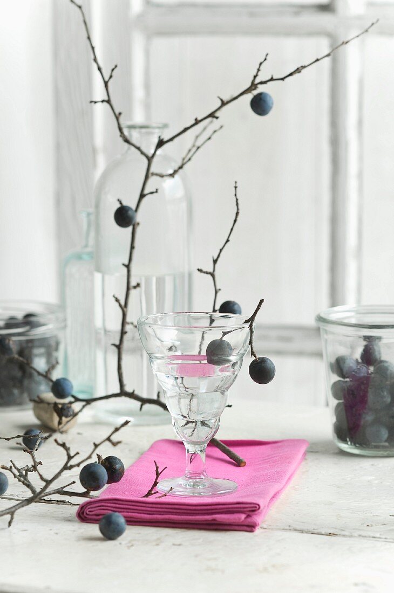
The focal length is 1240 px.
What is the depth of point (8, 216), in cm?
135.9
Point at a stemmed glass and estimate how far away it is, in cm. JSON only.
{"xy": [195, 384], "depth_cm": 79.9}
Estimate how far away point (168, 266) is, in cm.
102.6
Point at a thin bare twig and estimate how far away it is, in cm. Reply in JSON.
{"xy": [258, 84], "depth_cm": 88.8}
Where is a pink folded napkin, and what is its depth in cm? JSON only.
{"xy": [203, 510], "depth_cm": 77.1}
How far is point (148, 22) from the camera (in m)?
1.308
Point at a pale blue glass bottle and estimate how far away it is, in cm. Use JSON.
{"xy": [80, 311], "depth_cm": 111.0}
